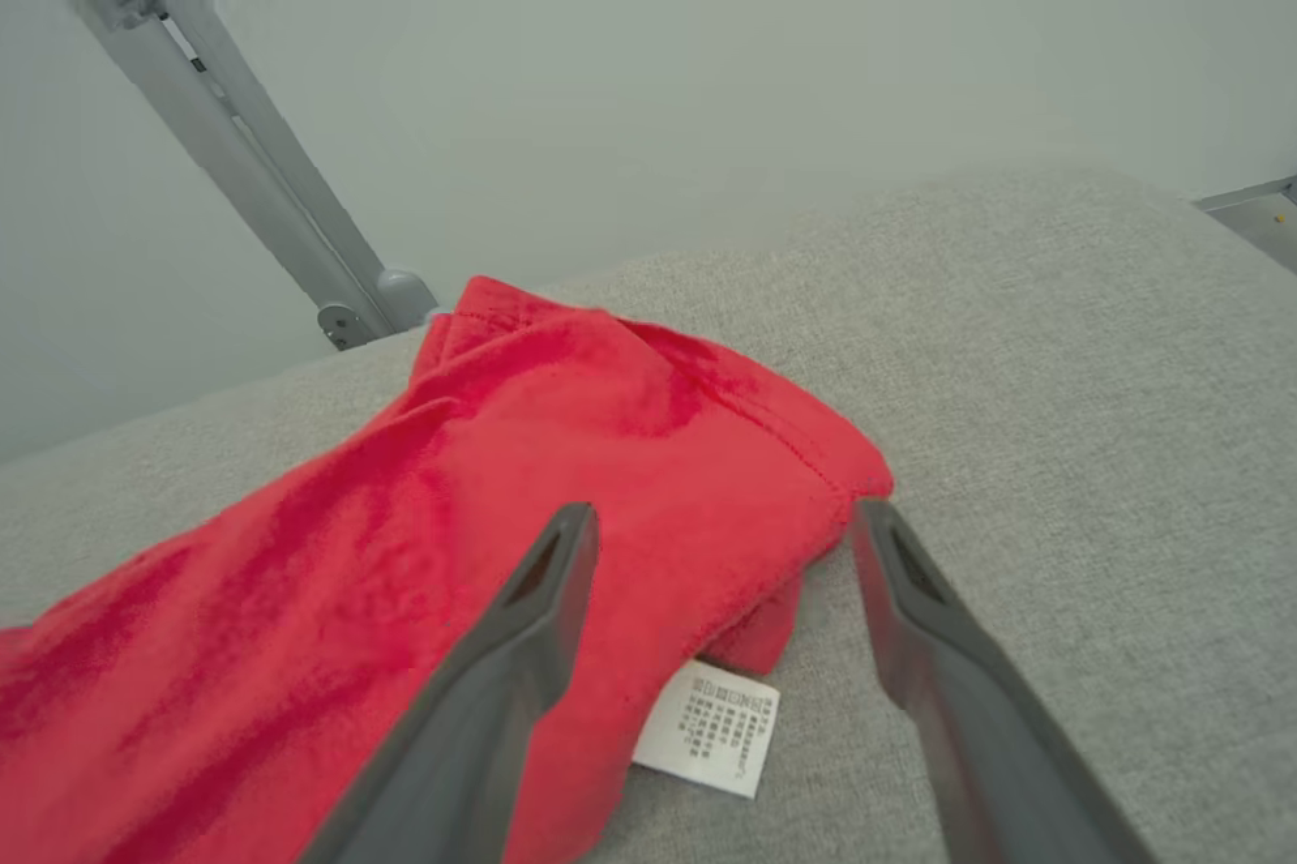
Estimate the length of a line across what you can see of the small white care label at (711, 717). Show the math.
Actual size ≈ 2.7 cm
Opposite edges: (692, 782), (726, 671)
Apparent size = √((726 - 692)² + (782 - 671)²) = 116 px
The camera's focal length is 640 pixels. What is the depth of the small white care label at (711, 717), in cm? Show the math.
Depth = focal length · actual size / apparent size = 640 · 2.7 / 116 = 14.9 cm
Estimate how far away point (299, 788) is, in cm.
14.8
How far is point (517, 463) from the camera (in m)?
0.194
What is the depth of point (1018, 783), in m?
0.063
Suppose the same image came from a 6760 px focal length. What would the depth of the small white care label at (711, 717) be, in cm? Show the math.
Depth = focal length · actual size / apparent size = 6760 · 2.7 / 116 = 157.3 cm
